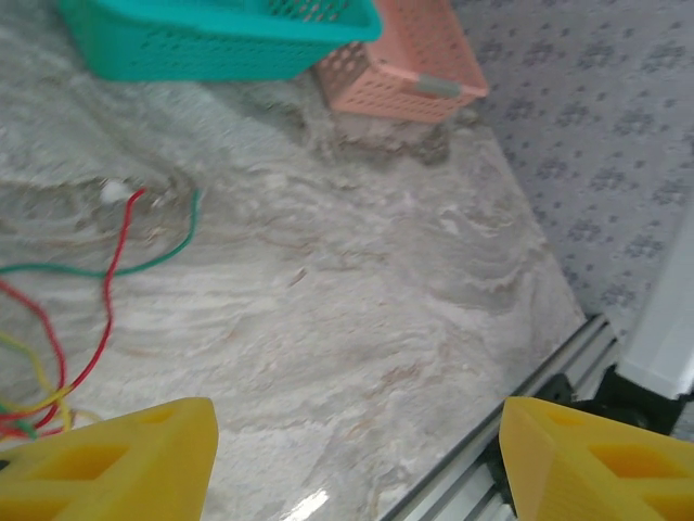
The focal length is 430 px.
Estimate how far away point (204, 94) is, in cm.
36.9
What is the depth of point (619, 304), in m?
0.678
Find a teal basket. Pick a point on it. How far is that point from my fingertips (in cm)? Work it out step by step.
Where the fingertips would meet: pixel (358, 421), depth ≈ 9.3 cm
Teal basket: pixel (131, 40), depth ≈ 27.4 cm
Forward = object depth − fingertip depth = 27.4 − 9.3 = 18.1 cm
Right of the fingertips ≈ -14.5 cm
Down from the fingertips ≈ -17.8 cm
Total distance = √(forward² + right² + down²) = √(18.1² + (-14.5)² + (-17.8)²) = 29.2 cm
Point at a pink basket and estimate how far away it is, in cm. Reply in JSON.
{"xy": [388, 84], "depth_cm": 43.4}
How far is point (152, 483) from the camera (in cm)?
6.7
